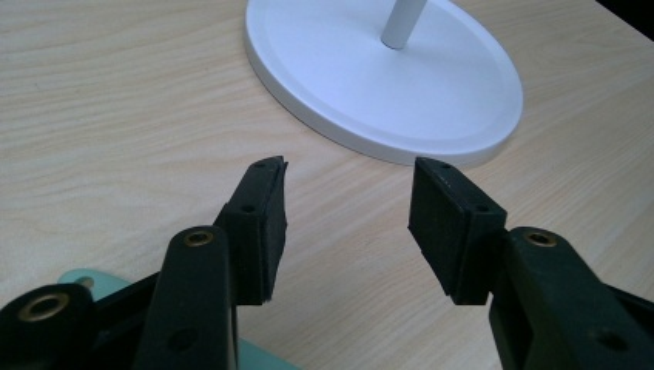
**depth of the point at (597, 161)**
~24.7 cm

**depth of the point at (119, 204)**
~14.4 cm

**depth of the point at (227, 147)**
~17.3 cm

**depth of the point at (483, 91)**
~24.0 cm

